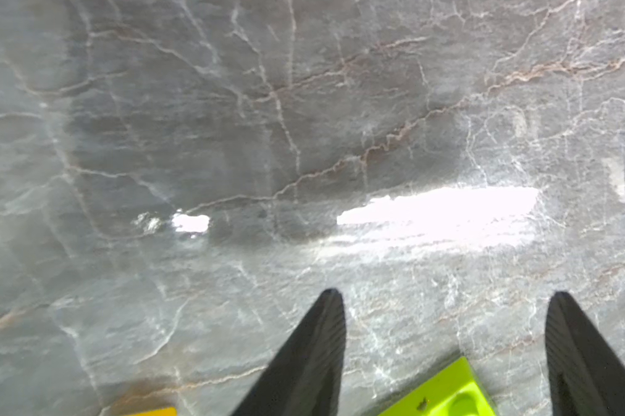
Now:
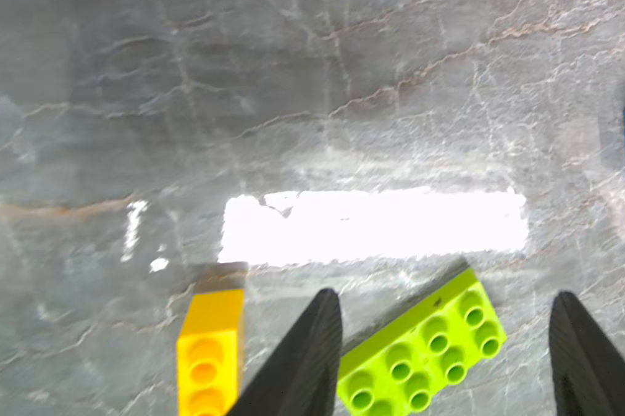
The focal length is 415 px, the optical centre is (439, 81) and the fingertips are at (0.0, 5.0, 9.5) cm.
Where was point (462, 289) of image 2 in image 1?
[452, 389]
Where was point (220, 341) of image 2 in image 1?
out of view
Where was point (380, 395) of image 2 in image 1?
out of view
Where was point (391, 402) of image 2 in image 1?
out of view
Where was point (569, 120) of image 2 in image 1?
[590, 178]
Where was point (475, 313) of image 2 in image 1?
out of view
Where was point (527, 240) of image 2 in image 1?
[534, 319]
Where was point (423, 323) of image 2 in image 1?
out of view
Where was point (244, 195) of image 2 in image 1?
[166, 300]
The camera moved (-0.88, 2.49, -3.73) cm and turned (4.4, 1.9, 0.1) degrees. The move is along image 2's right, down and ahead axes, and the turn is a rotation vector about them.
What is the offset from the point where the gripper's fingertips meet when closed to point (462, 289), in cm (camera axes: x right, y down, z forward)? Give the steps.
Match in image 1: (452, 389)
Lens distortion: small
Without the rotation = (452, 389) rotated by (-4.4, -1.9, -0.1) degrees = (439, 441)
Shift in y = 441 - 289 = 152 px
Pixels from centre = 441 - 81 = 360 px
Depth = (focal length × move down - pixels from centre × move ahead) / shift = (415 × 2.49 - 360 × (-3.73)) / 152 = (1033.35 - (-1342.8)) / 152 = 2376.15 / 152 = 15.6 cm
Right of the camera ≈ 0.9 cm
Down from the camera ≈ 7.3 cm
From the fingertips = (right, down, depth) - fingertips = (0.9, 7.3, 15.6) - (0.0, 5.0, 9.5) = (0.9, 2.3, 6.1) cm
Between the fingers? no
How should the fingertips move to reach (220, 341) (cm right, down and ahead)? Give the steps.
Match in image 1: out of view, so can't triangulate
Estimated depth ≈ 12.2 cm
Right of the camera ≈ -6.5 cm
Down from the camera ≈ 7.2 cm
From the fingertips = (right, down, depth) - fingertips = (-6.5, 7.2, 12.2) - (0.0, 5.0, 9.5) = (-6.5, 2.2, 2.7) cm
Between the fingers? no
